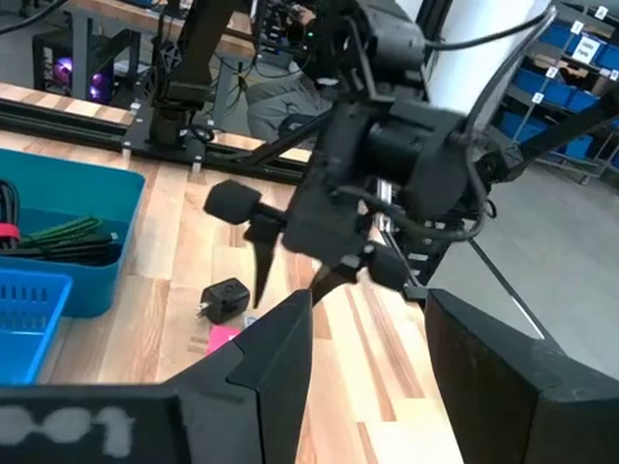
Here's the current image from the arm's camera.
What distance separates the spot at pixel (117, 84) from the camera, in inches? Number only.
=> 115.3
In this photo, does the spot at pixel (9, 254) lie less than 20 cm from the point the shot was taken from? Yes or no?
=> no
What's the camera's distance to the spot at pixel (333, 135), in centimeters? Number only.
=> 32.2
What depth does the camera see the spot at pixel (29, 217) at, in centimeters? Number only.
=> 49.2
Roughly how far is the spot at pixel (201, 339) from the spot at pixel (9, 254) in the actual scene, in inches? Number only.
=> 7.3
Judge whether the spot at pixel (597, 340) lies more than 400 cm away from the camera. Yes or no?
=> no
